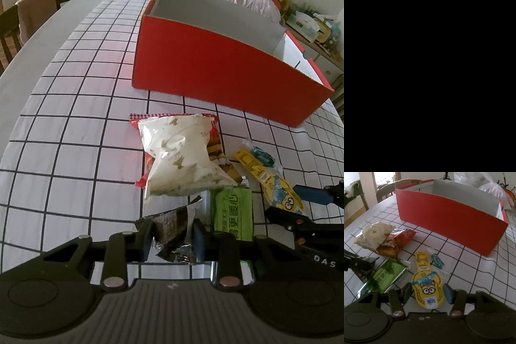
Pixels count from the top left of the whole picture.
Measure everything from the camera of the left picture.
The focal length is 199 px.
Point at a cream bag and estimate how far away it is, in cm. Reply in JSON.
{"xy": [180, 156], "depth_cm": 12.4}
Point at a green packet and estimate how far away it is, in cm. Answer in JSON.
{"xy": [232, 211], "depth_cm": 18.0}
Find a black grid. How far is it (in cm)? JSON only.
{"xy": [68, 148], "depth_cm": 18.8}
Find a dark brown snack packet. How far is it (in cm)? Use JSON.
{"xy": [174, 236], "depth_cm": 13.1}
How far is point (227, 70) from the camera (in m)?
0.202
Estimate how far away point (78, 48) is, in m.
0.257
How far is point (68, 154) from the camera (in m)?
0.185
